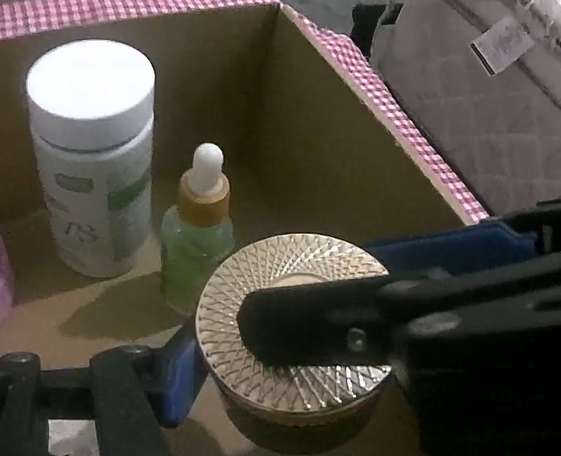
please estimate depth for the green dropper bottle at x=196, y=240
Use a full sentence.
The camera sees the green dropper bottle at x=196, y=240 at a depth of 215 mm.
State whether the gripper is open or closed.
Open, at least partly
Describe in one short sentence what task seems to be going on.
A gripper seems to be picking up or placing a gold-lidded container in a cardboard box.
Estimate depth: the cardboard box at x=352, y=104. Use a full sentence.
The distance between the lens and the cardboard box at x=352, y=104 is 215 mm.
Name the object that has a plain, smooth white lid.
A white plastic bottle or jar
